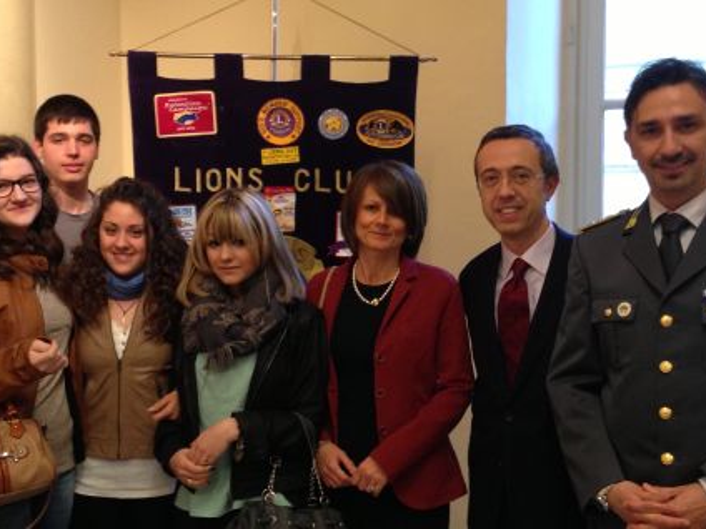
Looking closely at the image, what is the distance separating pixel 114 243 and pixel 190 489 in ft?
2.18

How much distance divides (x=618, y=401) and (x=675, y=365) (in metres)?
0.14

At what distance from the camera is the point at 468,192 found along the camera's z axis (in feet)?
12.7

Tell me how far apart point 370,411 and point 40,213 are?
3.31ft

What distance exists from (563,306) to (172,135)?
198 cm

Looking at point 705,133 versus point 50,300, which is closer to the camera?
point 705,133

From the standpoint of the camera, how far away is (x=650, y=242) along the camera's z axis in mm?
1869

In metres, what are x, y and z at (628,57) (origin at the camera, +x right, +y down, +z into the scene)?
(1.37, -1.04, 4.46)

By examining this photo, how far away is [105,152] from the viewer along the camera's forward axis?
4076 millimetres

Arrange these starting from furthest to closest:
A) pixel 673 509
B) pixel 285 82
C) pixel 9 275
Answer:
pixel 285 82, pixel 9 275, pixel 673 509

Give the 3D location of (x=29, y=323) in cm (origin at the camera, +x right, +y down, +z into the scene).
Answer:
(-79, 14, 205)

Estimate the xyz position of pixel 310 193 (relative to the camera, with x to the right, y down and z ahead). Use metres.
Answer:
(-0.17, -0.29, 3.53)

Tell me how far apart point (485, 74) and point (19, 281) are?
238 cm

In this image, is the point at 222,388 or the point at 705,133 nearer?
the point at 705,133

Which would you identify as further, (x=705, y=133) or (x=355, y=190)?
(x=355, y=190)

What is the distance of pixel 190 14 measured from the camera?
13.5 feet

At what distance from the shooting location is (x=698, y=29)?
14.5 ft

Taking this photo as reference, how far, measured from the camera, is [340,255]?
3.47 meters

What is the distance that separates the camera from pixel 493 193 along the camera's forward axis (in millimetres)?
2167

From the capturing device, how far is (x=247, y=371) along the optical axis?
2.13 meters

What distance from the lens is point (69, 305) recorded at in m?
2.16

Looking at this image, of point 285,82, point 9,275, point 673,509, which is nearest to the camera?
point 673,509

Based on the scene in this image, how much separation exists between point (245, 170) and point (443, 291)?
60.9 inches
